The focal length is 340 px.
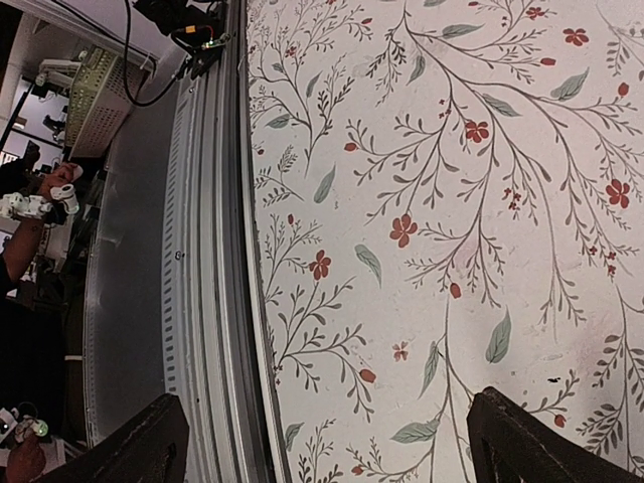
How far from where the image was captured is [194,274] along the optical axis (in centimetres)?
33.0

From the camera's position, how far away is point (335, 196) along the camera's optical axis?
0.24 meters

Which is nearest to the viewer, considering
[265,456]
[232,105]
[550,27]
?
[550,27]

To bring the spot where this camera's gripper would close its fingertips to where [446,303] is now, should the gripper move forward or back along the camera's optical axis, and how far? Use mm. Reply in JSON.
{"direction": "forward", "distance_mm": 77}

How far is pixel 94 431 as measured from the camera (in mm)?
478

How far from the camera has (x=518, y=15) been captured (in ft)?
0.56

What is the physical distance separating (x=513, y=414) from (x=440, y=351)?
95 millimetres

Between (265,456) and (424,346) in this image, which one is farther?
(265,456)

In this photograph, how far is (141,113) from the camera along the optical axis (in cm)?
66.5

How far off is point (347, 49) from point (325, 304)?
214 millimetres

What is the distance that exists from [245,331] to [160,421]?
0.21 metres

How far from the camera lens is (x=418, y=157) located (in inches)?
7.94

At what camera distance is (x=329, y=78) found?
27.3 centimetres

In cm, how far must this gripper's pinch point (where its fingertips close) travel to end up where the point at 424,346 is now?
9.4

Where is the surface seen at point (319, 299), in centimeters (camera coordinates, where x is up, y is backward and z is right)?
(-4.0, -22.3, -0.3)

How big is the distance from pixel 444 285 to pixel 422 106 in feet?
0.38

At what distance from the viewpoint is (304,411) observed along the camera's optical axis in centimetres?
20.8

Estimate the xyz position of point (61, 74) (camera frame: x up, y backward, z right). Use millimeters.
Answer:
(644, -969, -1029)

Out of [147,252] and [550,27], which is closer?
[550,27]

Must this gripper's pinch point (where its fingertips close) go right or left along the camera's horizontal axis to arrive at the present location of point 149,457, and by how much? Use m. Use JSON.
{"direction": "left", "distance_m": 0.049}

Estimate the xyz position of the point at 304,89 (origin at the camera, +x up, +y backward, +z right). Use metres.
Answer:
(0.135, -0.291, -0.017)

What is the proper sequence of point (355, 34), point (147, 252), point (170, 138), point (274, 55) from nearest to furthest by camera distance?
point (355, 34) < point (274, 55) < point (147, 252) < point (170, 138)

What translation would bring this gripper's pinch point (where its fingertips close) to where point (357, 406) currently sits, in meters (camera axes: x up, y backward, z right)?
(-0.046, -0.093, 0.019)

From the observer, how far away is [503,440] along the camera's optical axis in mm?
73

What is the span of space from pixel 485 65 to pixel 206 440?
0.37m

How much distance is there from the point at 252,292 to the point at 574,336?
0.22 metres

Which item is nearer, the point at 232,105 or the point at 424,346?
the point at 424,346
